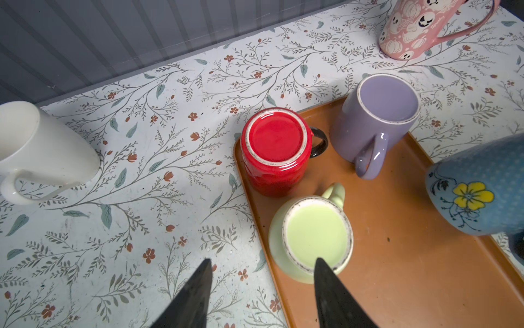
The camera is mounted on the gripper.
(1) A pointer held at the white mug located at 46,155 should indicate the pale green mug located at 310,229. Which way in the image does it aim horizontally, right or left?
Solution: Right.
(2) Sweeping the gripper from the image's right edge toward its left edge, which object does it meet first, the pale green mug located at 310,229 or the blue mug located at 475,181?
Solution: The blue mug.
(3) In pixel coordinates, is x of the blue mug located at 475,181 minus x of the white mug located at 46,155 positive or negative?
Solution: Positive.
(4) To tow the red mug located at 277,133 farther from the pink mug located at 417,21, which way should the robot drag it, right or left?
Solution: Left.
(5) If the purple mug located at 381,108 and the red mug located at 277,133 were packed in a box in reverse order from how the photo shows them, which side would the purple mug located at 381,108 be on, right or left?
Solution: Left.
